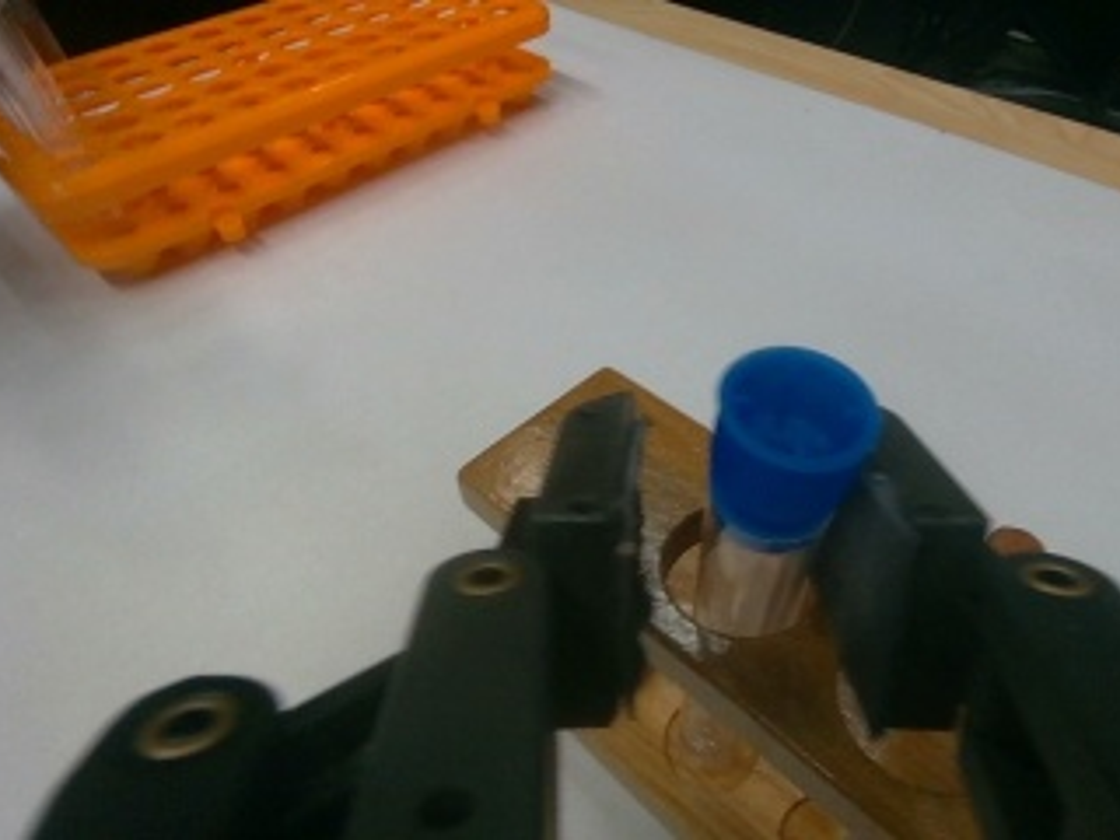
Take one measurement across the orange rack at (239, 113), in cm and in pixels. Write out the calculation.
Physical size ≈ 21.5 cm
Edge pixels: (19, 193), (516, 47)
Size in the image = √((516 - 19)² + (193 - 47)²) = 518 px
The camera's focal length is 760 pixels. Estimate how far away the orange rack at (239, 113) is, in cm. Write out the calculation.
Distance = focal length × physical size / size in the image = 760 × 21.5 / 518 = 31.5 cm
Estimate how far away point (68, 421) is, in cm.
25.3
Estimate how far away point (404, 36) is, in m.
0.356
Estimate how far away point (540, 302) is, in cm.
28.9
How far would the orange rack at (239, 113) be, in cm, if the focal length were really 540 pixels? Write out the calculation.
Distance = focal length × physical size / size in the image = 540 × 21.5 / 518 = 22.4 cm
